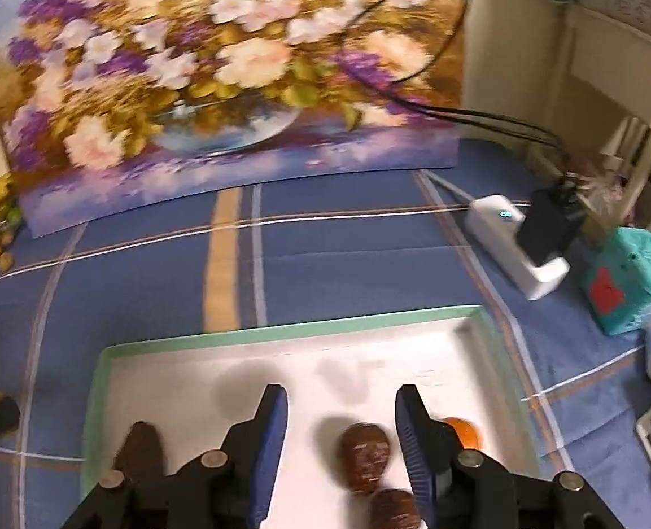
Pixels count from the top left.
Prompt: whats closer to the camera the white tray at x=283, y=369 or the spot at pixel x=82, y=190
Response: white tray at x=283, y=369

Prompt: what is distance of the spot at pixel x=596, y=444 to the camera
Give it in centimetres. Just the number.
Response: 18.6

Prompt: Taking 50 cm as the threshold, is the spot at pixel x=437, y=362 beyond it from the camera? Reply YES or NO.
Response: NO

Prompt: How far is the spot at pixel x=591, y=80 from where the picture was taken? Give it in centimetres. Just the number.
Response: 32.8

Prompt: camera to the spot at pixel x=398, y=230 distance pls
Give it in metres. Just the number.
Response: 0.345

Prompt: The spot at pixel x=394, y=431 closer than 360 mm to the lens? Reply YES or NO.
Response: YES

